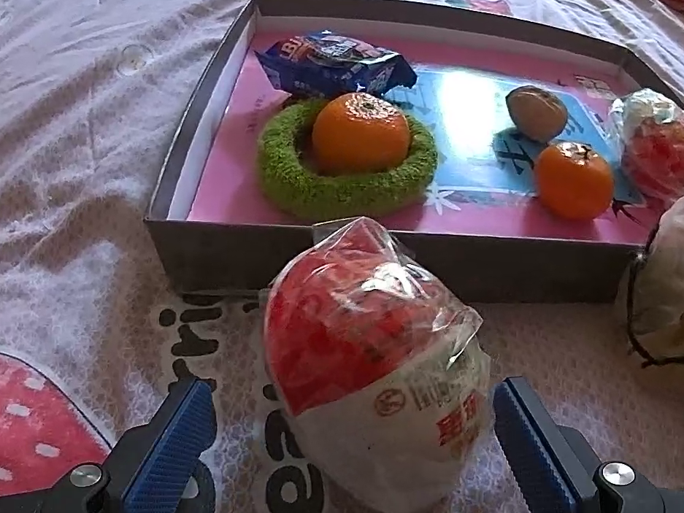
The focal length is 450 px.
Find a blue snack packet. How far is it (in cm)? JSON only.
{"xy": [325, 64], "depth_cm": 20.2}
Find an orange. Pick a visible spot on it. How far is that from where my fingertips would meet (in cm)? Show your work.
Where the fingertips would meet: at (356, 381), depth ≈ 13.1 cm
Orange: at (358, 133), depth ≈ 17.1 cm
Ahead = object depth - fingertip depth = 17.1 - 13.1 = 4.0 cm
Right of the fingertips ≈ 0.0 cm
Down from the fingertips ≈ -8.6 cm
Total distance = sqrt(ahead^2 + right^2 + down^2) = sqrt(4.0^2 + 0.0^2 + (-8.6)^2) = 9.5 cm
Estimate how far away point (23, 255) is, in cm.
15.5
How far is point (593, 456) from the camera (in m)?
0.077
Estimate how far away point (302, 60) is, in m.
0.204
